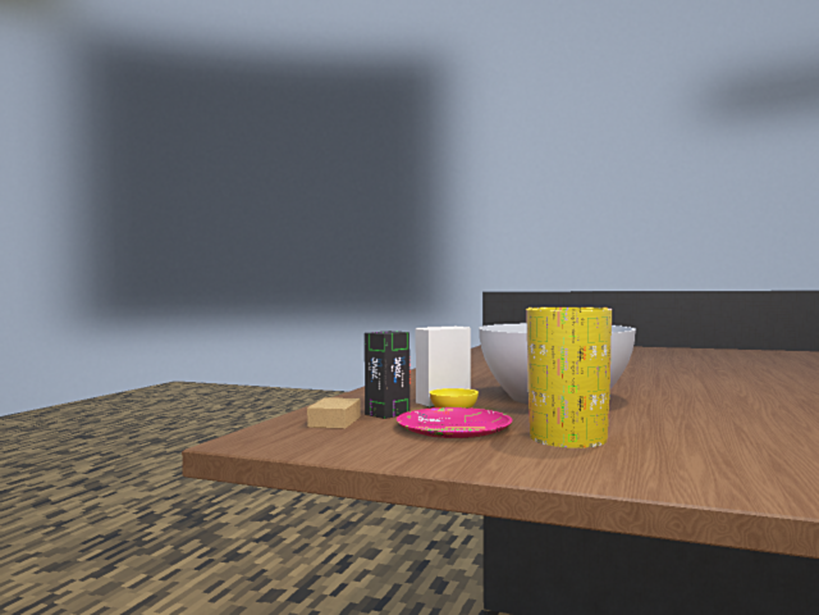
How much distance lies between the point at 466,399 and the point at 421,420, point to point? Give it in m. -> 0.079 m
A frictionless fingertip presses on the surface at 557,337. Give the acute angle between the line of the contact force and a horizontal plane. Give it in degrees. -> 1 deg
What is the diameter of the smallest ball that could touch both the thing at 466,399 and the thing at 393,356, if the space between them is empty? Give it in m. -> 0.030 m
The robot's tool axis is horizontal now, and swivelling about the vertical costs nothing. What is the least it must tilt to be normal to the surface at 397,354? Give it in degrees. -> 0 deg
